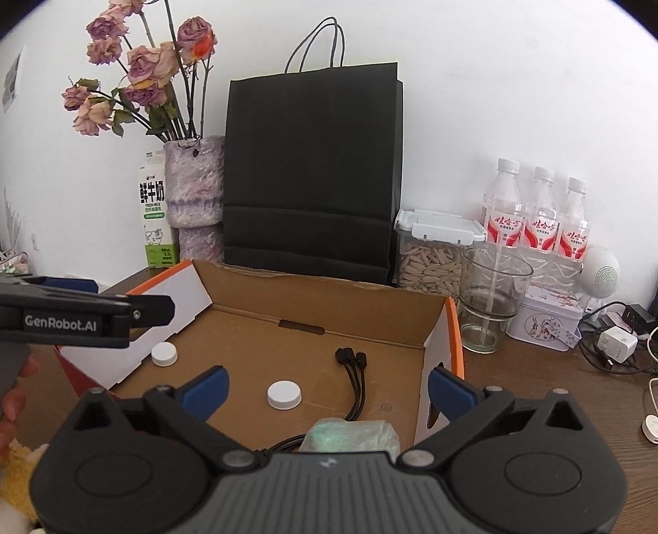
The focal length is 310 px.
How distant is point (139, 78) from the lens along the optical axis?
0.27 metres

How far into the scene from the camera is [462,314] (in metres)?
0.34

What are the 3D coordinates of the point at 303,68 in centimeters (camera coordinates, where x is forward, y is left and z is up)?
(39.9, 4.4, 37.5)

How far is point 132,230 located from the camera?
0.67m

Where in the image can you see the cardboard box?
[436, 324]

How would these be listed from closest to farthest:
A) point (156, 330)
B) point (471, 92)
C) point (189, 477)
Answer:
point (189, 477), point (156, 330), point (471, 92)

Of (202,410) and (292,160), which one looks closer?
(202,410)

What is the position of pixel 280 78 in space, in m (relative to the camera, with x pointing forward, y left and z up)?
(0.335, 0.068, 0.298)

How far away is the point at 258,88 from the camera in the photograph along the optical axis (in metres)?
0.35

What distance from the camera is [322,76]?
0.32 meters

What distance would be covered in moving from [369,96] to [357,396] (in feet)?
1.07

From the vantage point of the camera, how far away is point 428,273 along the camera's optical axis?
381 mm

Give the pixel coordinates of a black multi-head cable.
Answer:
(356, 383)

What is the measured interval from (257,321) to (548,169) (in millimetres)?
489

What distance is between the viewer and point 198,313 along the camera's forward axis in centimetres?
37.4

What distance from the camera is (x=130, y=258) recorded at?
0.71m

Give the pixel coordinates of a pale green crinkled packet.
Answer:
[349, 436]

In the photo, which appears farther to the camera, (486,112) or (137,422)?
(486,112)

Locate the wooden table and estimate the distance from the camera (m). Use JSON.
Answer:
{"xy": [535, 382], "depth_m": 0.276}

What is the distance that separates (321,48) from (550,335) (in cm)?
55.3

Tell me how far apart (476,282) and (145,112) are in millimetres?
611
